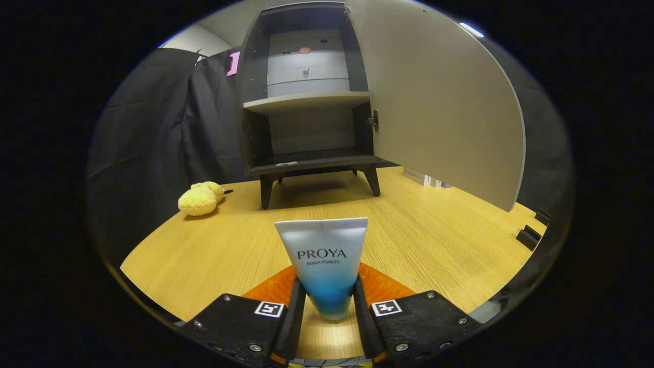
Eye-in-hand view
Less than 20 centimetres from the camera: is that where the point at (350, 151) is? Reply YES or NO. NO
If I'm looking through this camera, how far away is the point at (326, 122)? From the look of it, the point at (326, 122) is 60.2 centimetres from the camera.
How far into the scene is the point at (340, 257), counting from the camera? The point at (340, 257) is at a depth of 9.1 centimetres.
Is the point at (341, 211) less than 69 centimetres away from where the picture was taken? Reply YES or NO. YES
I'm trying to figure out how much farther back the point at (414, 150) is than the point at (249, 277). Any idea? From the camera, the point at (414, 150) is more distant than the point at (249, 277) by 6.2 centimetres.
